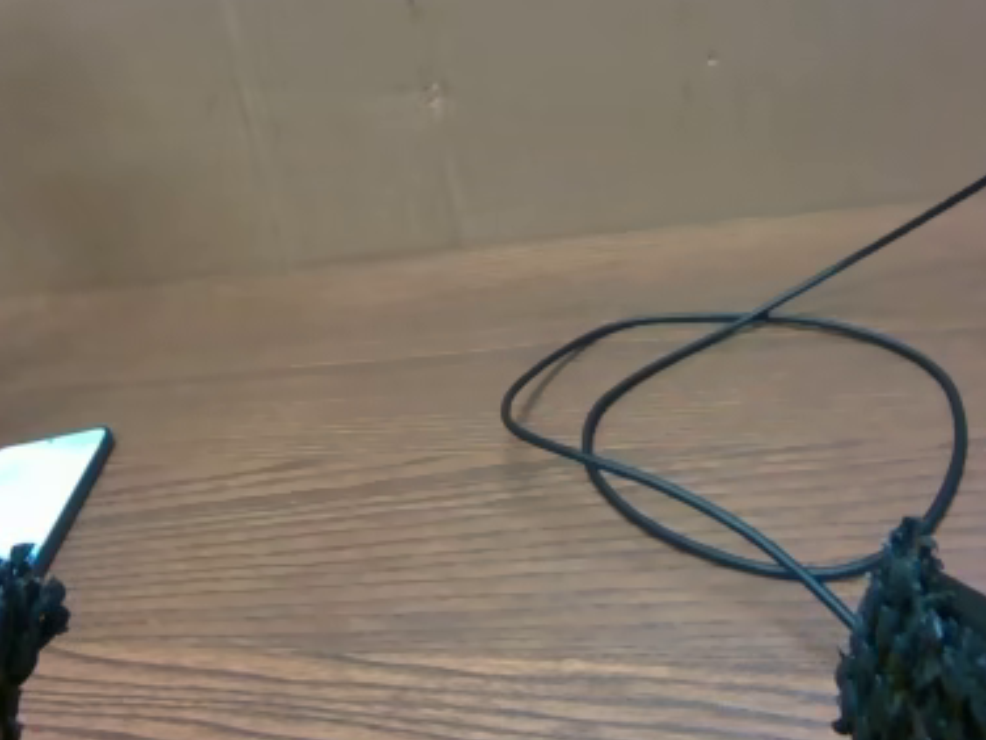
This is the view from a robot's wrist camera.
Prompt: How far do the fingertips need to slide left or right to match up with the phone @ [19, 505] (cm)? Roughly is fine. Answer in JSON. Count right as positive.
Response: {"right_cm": -23}

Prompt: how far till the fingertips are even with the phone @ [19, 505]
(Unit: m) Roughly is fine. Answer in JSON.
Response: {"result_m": 0.29}

